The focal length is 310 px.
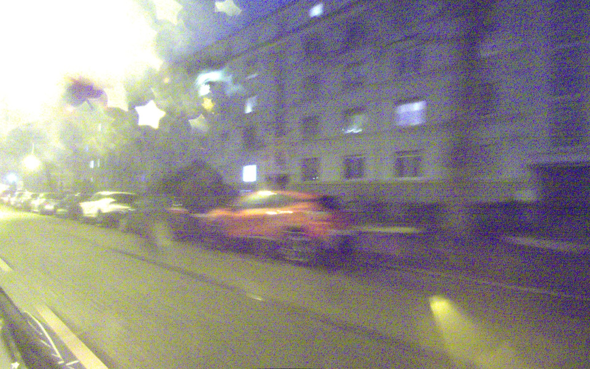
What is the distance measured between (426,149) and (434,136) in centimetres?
81

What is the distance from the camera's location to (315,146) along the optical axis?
72.7ft

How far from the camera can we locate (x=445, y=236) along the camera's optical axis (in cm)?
876

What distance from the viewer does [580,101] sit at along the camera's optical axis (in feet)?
44.1

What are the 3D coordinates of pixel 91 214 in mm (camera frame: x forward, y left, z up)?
(13765, 8931, -1333)

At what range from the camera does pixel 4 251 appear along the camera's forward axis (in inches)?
299

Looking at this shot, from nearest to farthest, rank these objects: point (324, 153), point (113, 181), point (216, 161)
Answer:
point (324, 153) < point (216, 161) < point (113, 181)

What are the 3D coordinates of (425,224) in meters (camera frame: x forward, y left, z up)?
(10.21, -4.51, -1.33)

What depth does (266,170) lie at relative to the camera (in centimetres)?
2554

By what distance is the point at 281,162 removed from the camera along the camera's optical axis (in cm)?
2494

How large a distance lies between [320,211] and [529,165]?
1310cm

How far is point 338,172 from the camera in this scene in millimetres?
20807

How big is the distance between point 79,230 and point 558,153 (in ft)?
66.5

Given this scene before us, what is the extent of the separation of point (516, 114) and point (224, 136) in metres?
22.7

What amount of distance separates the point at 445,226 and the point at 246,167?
797 inches

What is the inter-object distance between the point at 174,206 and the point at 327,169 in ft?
44.1

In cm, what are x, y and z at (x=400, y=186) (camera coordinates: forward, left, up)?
(1797, -647, -19)

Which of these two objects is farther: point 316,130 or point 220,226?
point 316,130

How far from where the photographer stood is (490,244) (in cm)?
829

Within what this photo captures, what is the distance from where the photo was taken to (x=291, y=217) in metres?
6.60

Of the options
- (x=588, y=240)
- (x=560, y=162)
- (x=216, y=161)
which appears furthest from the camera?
(x=216, y=161)

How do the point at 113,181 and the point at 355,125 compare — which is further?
the point at 113,181

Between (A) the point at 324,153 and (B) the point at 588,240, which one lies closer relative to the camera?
(B) the point at 588,240
